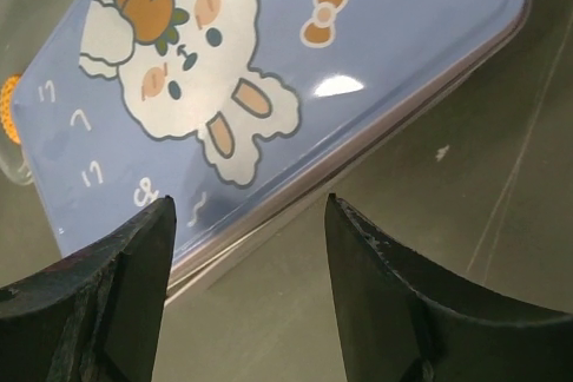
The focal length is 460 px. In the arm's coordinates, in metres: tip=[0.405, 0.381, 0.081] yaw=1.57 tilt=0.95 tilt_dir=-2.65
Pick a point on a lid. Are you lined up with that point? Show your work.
Lid: at (259, 28)
Going straight down, the gripper lands at: (250, 206)
Error right in the picture ≈ 0.002 m
Error up in the picture ≈ 0.057 m
Picture right, in the arm's axes = (cos(yaw), sin(yaw)) = (cos(1.57), sin(1.57)) = (0.001, 1.000)
Picture up, in the arm's axes = (-sin(yaw), cos(yaw)) = (-1.000, 0.001)
Move = error right × picture right + error up × picture up = 0.002 × (0.001, 1.000) + 0.057 × (-1.000, 0.001) = (-0.057, 0.002) m
Goal = tip + move = (0.405, 0.381) + (-0.057, 0.002) = (0.348, 0.383) m
Distance to move = √((-0.057)² + 0.002²) = 0.057 m
Lined up (within 0.02 m)? 0.057 ≥ 0.02, so no
